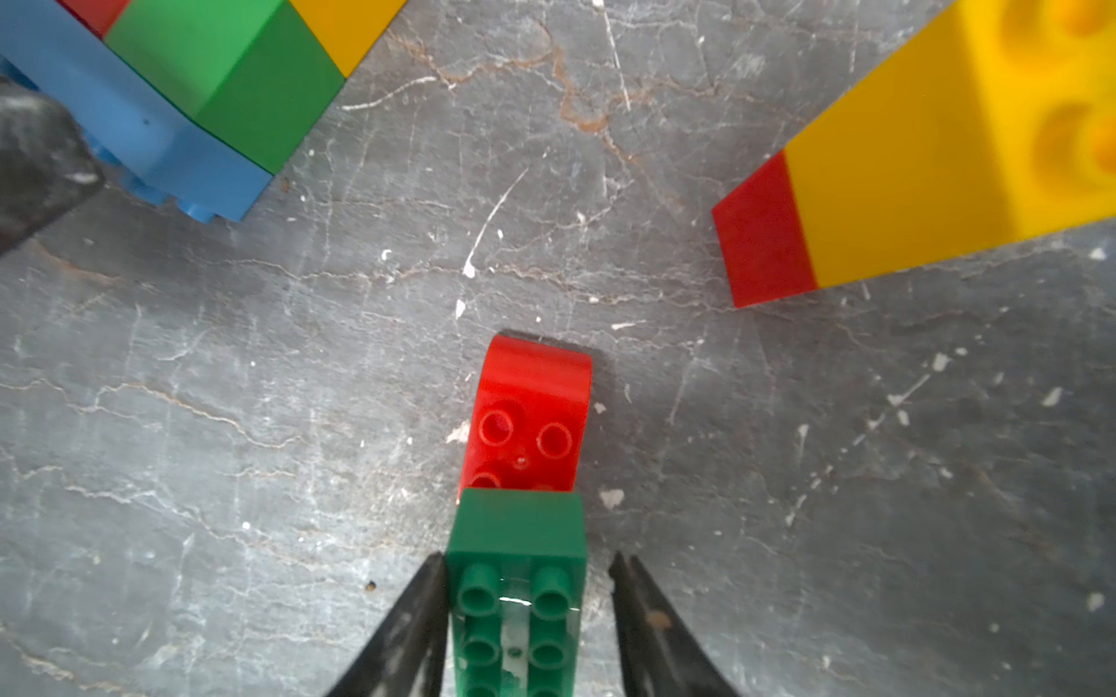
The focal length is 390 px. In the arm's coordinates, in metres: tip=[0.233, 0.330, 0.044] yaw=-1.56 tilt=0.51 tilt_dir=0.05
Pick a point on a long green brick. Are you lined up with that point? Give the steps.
Long green brick: pixel (234, 59)
Spot straight below the gripper: (540, 572)
Offset right in the picture: about -0.079 m
Offset up in the picture: about 0.120 m
Picture right, in the arm's axes = (cos(yaw), sin(yaw)) = (cos(-1.56), sin(-1.56)) = (0.011, -1.000)
Picture up, in the arm's axes = (-sin(yaw), cos(yaw)) = (1.000, 0.011)
Move = offset right * picture right + offset up * picture up = -0.079 * (0.011, -1.000) + 0.120 * (1.000, 0.011) = (0.119, 0.080) m
Target = tip + move = (0.233, 0.330) + (0.119, 0.080) = (0.352, 0.410) m
Distance to move = sqrt(0.119^2 + 0.080^2) = 0.143 m
Lined up (within 0.02 m)? 0.143 >= 0.02, so no
